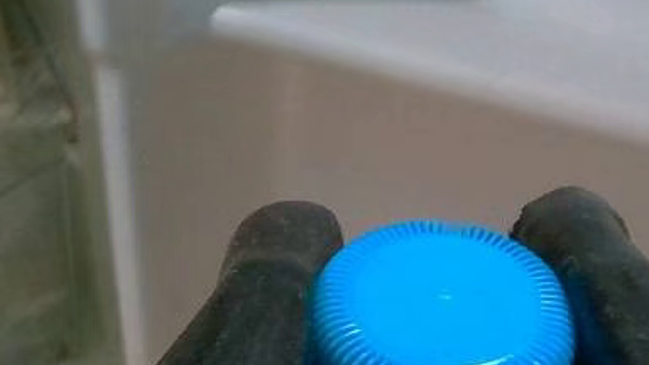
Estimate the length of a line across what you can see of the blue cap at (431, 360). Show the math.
Real size ≈ 2.6 cm
Opposite edges: (318, 360), (572, 360)
Apparent size = 572 - 318 = 254 px
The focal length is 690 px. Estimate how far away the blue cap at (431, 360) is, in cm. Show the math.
Depth = focal length × real size / apparent size = 690 × 2.6 / 254 = 7.1 cm
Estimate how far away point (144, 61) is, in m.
0.188
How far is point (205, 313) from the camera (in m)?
0.069
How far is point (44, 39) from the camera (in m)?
0.395
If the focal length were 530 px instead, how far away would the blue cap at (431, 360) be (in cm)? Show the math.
Depth = focal length × real size / apparent size = 530 × 2.6 / 254 = 5.4 cm
